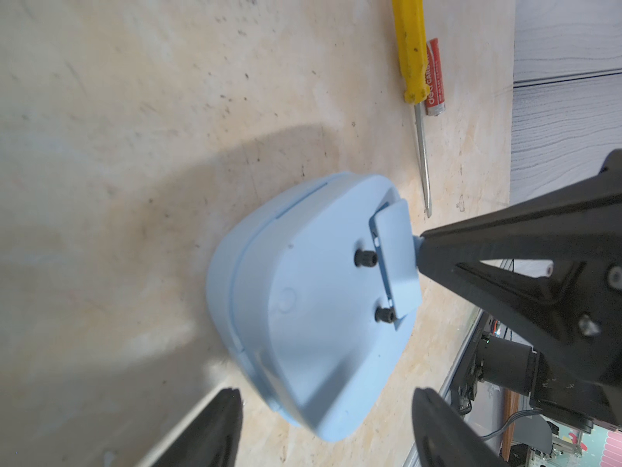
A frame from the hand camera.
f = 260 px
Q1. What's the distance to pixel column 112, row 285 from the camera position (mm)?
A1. The camera sees pixel column 112, row 285 at a depth of 74 millimetres.

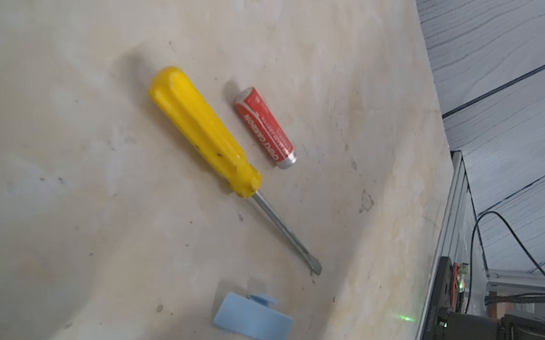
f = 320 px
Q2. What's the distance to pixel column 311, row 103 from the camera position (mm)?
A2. The camera sees pixel column 311, row 103 at a depth of 230 millimetres.

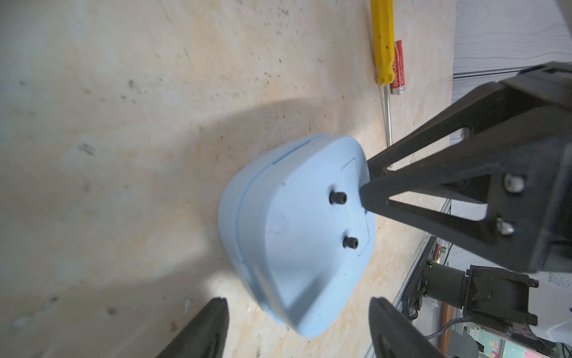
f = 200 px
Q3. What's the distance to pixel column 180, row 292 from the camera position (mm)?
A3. The camera sees pixel column 180, row 292 at a depth of 87 millimetres.

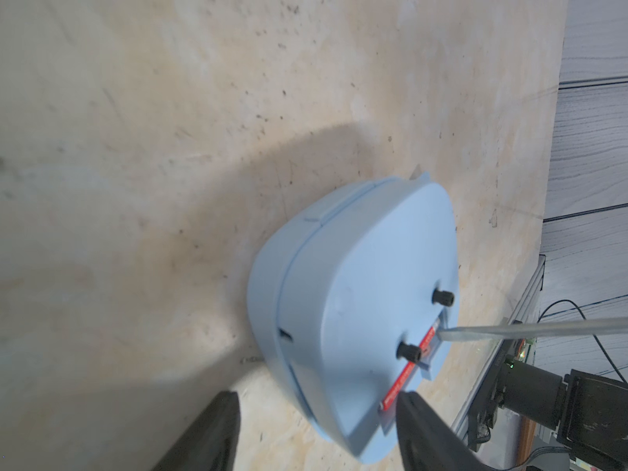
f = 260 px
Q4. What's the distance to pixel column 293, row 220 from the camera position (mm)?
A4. The camera sees pixel column 293, row 220 at a depth of 95 millimetres.

